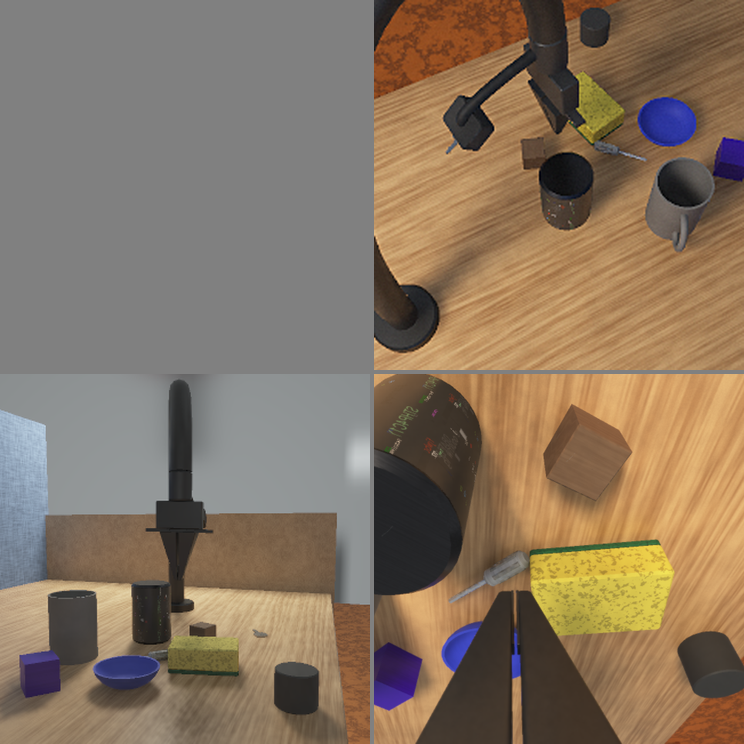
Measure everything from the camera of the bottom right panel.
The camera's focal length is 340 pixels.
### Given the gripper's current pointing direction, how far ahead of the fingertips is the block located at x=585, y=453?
8.3 cm

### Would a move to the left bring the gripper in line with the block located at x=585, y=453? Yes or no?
No

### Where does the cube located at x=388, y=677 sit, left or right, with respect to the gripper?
Left

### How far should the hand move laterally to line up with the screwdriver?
Left: 1.2 cm

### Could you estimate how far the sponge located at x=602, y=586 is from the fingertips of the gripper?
12.8 cm

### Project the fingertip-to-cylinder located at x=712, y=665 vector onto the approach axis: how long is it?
8.2 cm

